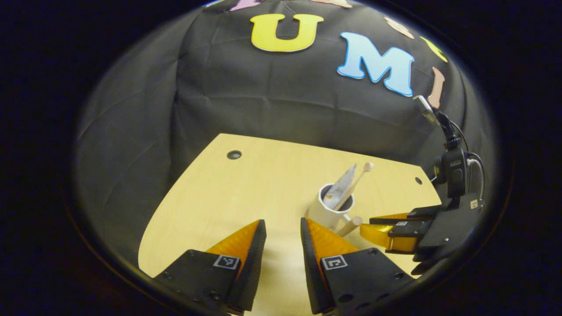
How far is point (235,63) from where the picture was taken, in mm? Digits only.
502

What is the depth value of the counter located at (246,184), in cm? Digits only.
44.4

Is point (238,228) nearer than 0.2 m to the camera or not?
No.

